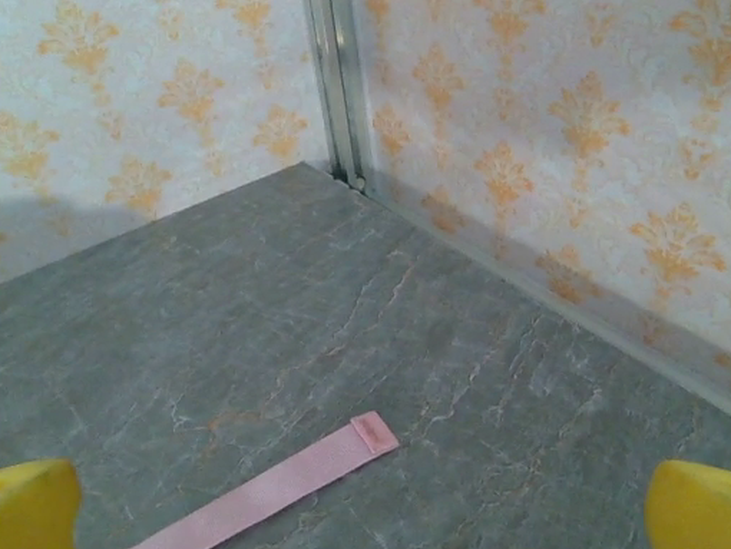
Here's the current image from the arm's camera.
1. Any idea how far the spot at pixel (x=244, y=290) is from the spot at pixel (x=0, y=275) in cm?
21.8cm
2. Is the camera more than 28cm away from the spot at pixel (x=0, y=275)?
Yes
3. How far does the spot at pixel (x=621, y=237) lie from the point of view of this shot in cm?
36.2cm
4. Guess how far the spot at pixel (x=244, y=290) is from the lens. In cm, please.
40.8cm
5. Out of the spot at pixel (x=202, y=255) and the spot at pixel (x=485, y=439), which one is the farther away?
The spot at pixel (x=202, y=255)
